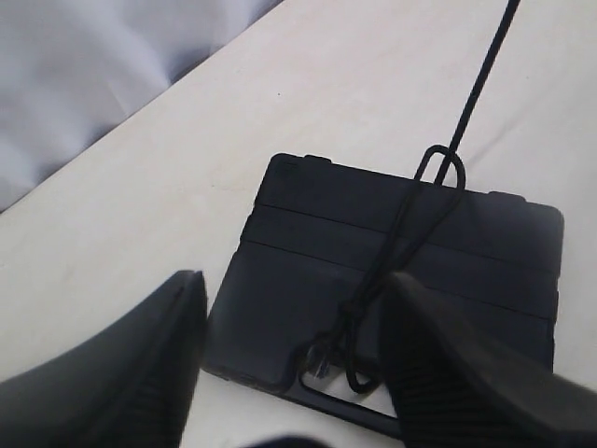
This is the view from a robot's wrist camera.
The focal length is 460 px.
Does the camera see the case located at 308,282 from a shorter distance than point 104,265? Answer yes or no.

yes

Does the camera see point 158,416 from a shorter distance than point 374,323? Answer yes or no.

yes

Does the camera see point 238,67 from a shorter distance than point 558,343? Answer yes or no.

no

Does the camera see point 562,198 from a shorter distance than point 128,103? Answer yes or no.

yes

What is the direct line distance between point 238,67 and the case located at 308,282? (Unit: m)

0.330 m

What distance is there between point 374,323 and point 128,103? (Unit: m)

0.400 m

